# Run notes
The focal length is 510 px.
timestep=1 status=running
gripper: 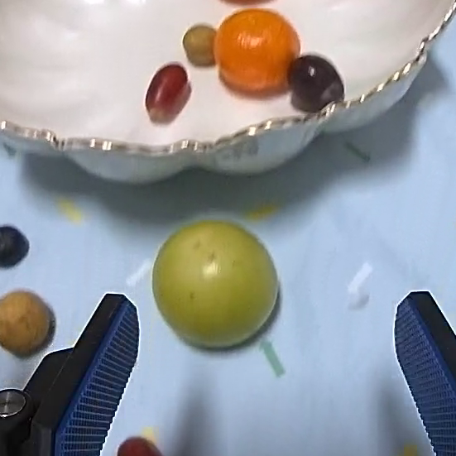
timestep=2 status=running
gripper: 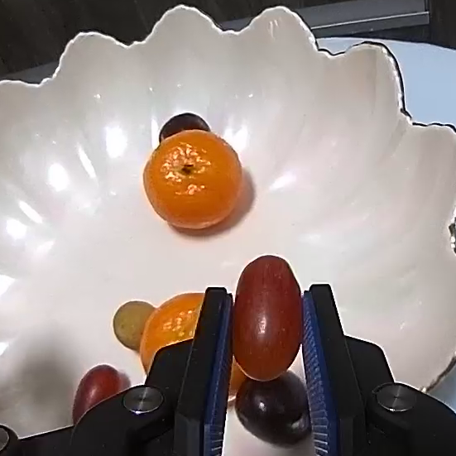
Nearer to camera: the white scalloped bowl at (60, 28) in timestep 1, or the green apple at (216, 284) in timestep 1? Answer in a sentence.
From the camera's viewpoint, the closer of the white scalloped bowl at (60, 28) in timestep 1 and the green apple at (216, 284) in timestep 1 is the green apple.

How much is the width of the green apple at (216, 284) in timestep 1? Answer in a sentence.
To grasp the green apple at (216, 284) in timestep 1, the gripper must open about 1.8 inches.

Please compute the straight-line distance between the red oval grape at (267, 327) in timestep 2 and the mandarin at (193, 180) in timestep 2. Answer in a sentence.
The mandarin at (193, 180) in timestep 2 lies at a distance from the red oval grape at (267, 327) in timestep 2 of about 5.0 inches.

